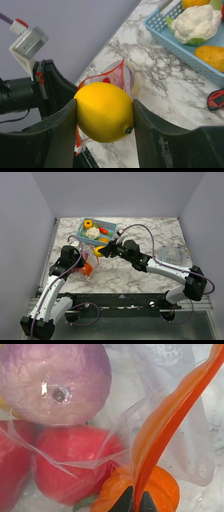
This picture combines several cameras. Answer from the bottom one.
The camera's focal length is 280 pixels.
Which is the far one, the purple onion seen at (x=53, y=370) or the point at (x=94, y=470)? The point at (x=94, y=470), by depth.
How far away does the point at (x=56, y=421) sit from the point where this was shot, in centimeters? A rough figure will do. Its depth is about 22 centimeters.
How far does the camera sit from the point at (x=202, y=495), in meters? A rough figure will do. The camera is 0.31 meters from the point at (x=202, y=495).
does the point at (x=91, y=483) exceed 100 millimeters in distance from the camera yes
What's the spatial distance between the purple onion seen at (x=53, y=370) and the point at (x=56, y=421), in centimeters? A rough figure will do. They're about 4 centimeters apart.
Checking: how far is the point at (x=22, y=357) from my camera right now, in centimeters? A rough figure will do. 20 centimeters from the camera.
